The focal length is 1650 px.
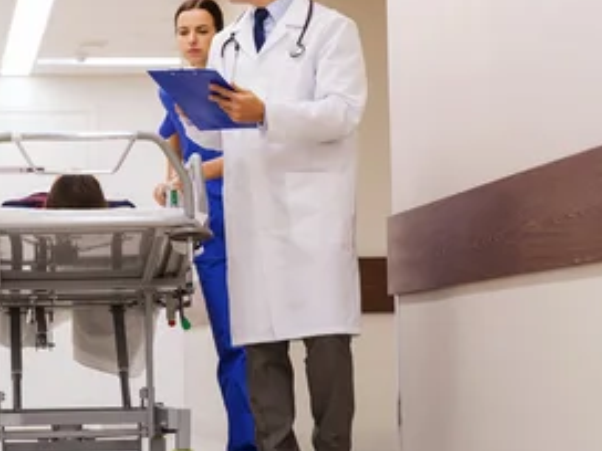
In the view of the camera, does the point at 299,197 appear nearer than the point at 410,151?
Yes

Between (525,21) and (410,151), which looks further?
(410,151)

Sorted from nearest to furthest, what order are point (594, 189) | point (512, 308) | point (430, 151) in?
1. point (594, 189)
2. point (512, 308)
3. point (430, 151)

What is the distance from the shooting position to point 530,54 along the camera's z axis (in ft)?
14.3

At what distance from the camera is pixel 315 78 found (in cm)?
475

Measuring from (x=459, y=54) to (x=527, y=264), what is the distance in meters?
0.98

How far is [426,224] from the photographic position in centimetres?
536

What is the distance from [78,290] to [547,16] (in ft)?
5.42

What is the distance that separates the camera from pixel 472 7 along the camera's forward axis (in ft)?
16.1

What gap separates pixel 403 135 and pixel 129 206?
1251 mm

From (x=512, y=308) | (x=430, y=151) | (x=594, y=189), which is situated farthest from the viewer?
(x=430, y=151)

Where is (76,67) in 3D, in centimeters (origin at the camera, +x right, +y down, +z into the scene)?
(-173, -122, 1259)

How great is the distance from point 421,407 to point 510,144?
4.15 feet

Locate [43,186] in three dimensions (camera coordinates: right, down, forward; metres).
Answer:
(-1.98, -0.30, 12.60)

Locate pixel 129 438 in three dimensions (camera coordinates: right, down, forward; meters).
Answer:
(-0.54, 0.68, 5.23)

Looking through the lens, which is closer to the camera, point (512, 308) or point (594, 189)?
point (594, 189)

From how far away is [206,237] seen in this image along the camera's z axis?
449 centimetres

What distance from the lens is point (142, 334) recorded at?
18.2 ft

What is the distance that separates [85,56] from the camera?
12.1m

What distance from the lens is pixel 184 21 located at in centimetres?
574

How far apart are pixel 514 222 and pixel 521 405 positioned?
0.48m

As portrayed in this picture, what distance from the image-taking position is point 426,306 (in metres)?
5.47

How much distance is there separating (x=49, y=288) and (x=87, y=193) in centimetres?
60
